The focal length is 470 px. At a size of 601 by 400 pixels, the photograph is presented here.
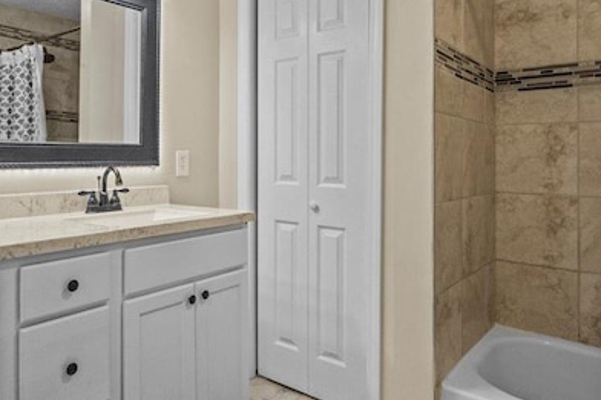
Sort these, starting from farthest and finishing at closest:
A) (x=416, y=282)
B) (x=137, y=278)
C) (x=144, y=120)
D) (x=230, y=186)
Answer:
1. (x=230, y=186)
2. (x=144, y=120)
3. (x=416, y=282)
4. (x=137, y=278)

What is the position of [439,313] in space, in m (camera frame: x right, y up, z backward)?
(0.47, -0.39, -1.77)

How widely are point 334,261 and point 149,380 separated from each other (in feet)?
3.30

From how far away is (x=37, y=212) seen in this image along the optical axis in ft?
5.50

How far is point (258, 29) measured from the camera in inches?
94.3

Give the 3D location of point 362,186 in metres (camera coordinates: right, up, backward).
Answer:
(0.26, 0.07, -2.13)

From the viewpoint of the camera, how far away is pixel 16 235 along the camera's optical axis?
4.13ft

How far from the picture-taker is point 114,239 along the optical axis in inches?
53.6

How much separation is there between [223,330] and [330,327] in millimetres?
647

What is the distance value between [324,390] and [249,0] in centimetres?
195

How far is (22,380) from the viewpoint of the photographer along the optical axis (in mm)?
1187

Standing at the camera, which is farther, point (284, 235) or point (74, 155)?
point (284, 235)

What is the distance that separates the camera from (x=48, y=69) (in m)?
1.71

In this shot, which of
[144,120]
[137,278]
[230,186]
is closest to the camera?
[137,278]

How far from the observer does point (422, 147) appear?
171 centimetres

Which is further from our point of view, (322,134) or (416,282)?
(322,134)

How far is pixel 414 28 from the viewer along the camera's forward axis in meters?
1.69

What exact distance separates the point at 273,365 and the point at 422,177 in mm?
1322

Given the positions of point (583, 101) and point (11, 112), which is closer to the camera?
point (11, 112)

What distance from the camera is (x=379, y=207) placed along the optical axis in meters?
2.04

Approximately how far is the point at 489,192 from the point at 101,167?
5.79ft

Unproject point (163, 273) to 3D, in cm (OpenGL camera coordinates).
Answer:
(-46, -24, -155)

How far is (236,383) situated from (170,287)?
0.55 metres
